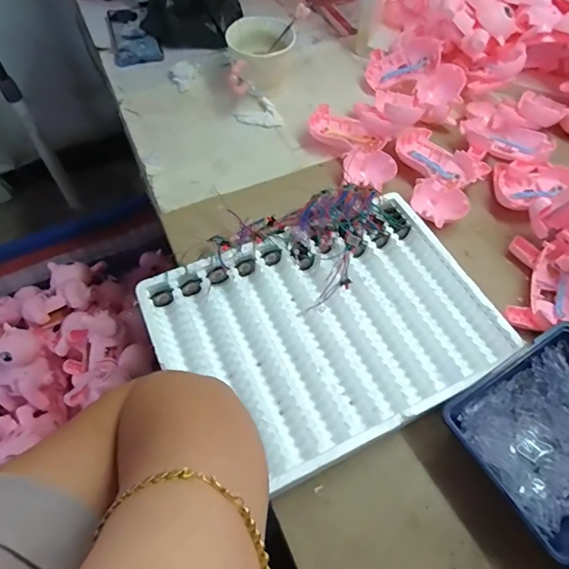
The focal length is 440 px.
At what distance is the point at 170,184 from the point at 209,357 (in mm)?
274

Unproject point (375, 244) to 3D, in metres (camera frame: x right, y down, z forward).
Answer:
(0.110, -0.049, 0.530)

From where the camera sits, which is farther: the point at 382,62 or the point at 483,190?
the point at 382,62

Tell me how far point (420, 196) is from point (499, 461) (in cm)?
33.1

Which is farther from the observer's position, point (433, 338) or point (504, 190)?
point (504, 190)

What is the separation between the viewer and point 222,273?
1.653ft

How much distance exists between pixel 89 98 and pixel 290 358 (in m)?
1.206

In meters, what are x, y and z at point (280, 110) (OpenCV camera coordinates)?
(-0.006, -0.280, 0.694)

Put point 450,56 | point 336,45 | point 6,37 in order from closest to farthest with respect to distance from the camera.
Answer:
point 450,56 → point 336,45 → point 6,37

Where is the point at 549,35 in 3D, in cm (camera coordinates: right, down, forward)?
(40.1, -37.7, 63.9)

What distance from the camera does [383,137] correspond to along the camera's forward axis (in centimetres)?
62.6

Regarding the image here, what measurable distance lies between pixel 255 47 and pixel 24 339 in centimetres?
62.9

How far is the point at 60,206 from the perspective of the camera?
1.772 metres

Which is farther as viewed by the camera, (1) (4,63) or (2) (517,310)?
(1) (4,63)

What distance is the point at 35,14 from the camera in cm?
101.5

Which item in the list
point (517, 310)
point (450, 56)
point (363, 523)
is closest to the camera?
point (363, 523)

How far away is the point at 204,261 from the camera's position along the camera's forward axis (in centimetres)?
49.6

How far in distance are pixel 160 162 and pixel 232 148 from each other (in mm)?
109

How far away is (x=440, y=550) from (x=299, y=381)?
7.70 inches

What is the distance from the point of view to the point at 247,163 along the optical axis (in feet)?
2.098

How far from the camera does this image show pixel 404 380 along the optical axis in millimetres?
465

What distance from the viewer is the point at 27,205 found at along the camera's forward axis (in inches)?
67.17

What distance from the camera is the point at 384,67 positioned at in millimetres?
720
